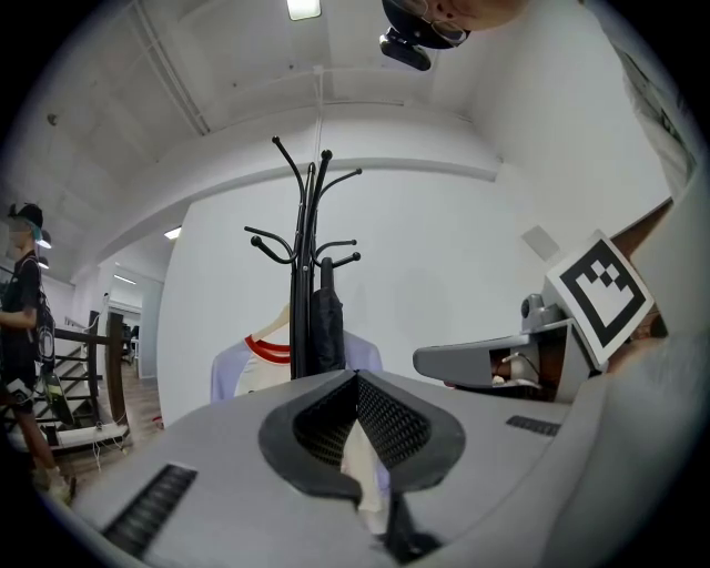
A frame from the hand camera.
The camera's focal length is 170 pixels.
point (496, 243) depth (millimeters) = 784
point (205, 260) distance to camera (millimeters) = 778
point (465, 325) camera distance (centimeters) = 64.7
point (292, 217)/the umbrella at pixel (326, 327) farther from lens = point (292, 217)
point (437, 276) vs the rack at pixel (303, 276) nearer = rack at pixel (303, 276)
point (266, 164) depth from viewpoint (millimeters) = 918
